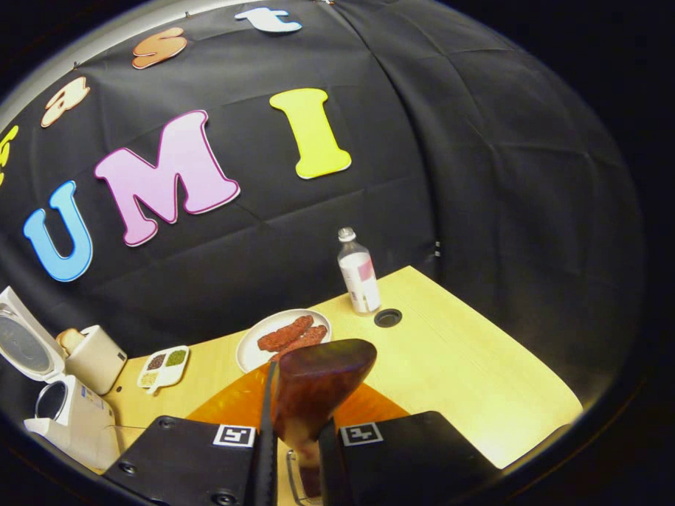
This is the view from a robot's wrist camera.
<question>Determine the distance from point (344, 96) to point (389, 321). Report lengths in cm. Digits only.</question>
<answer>69.0</answer>
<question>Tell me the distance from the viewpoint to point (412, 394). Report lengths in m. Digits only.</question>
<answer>0.264</answer>
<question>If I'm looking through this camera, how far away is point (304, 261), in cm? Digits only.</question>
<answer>64.5</answer>
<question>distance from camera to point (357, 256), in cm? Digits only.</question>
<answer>42.1</answer>
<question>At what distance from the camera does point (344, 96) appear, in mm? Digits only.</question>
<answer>566</answer>
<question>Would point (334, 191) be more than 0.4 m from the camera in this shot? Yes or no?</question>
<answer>Yes</answer>
